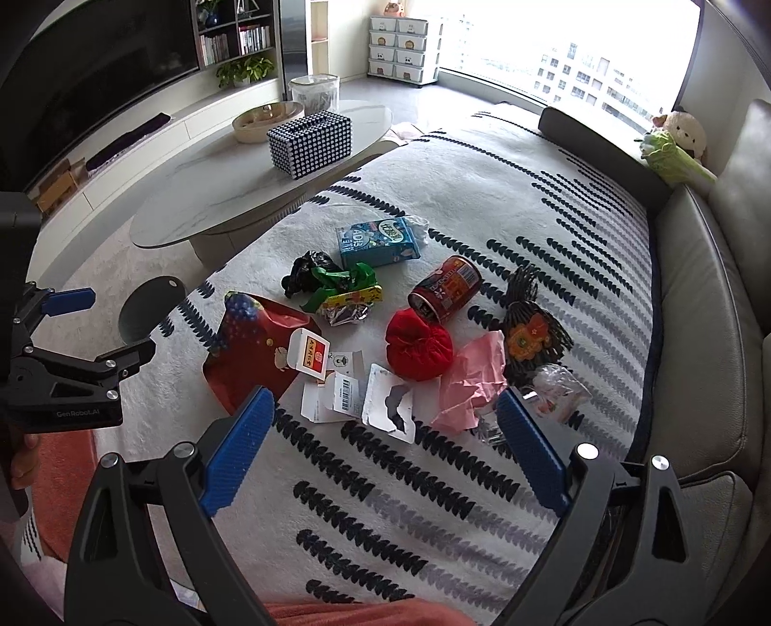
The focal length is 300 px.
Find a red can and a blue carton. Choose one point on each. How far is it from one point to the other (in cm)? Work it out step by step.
Red can: pixel (446, 289), depth ≈ 36.8 cm
Blue carton: pixel (378, 241), depth ≈ 42.7 cm
Difference in the image plane ≈ 11.4 cm
Depth difference = 42.7 − 36.8 = 5.9 cm
Total distance = √(difference in the image plane² + depth difference²) = √(11.4² + 5.9²) = 12.8 cm
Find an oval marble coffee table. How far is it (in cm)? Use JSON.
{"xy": [251, 188], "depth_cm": 61.9}
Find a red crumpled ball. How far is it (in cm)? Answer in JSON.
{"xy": [419, 347], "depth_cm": 34.7}
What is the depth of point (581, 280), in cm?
45.6
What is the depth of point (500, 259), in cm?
46.9
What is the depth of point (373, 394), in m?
0.315
